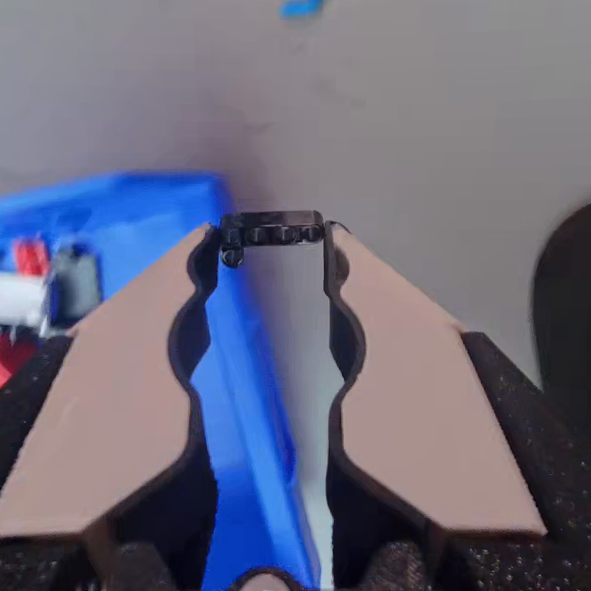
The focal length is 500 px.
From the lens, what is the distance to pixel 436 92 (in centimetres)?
23.1

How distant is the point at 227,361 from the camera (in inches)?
8.53

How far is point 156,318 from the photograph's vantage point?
0.322 feet

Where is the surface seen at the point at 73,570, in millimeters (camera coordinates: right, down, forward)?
(-26, 32, 59)

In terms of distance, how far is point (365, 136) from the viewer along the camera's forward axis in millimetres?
238

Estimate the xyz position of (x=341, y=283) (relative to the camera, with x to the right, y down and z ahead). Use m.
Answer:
(0.011, -0.003, 0.119)

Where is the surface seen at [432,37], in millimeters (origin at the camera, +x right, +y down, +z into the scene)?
(61, -116, 225)

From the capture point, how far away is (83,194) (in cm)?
15.1

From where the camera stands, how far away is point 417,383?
8.5 centimetres

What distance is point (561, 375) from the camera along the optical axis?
24.6 cm

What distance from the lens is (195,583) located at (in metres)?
0.265

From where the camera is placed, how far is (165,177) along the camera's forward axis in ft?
0.556
